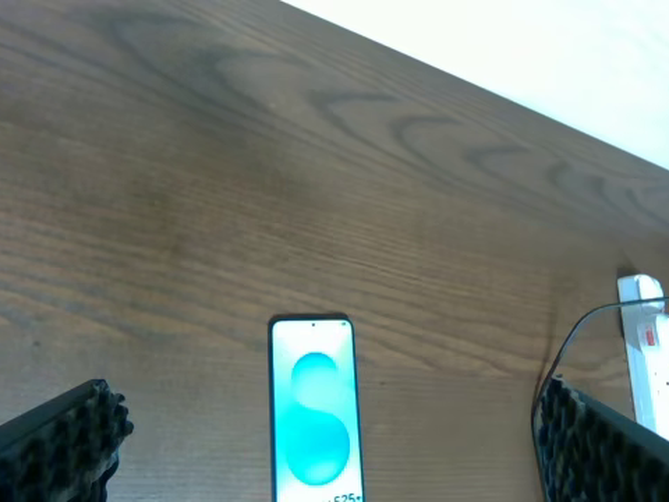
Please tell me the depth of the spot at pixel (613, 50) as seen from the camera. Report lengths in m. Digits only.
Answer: 0.498
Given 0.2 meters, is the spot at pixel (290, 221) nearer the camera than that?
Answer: no
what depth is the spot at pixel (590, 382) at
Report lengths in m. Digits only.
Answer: 0.522
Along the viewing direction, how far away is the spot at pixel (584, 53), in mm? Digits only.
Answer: 505
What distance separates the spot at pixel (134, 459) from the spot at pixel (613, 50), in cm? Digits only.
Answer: 60.8
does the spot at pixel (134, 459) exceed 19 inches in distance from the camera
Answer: no
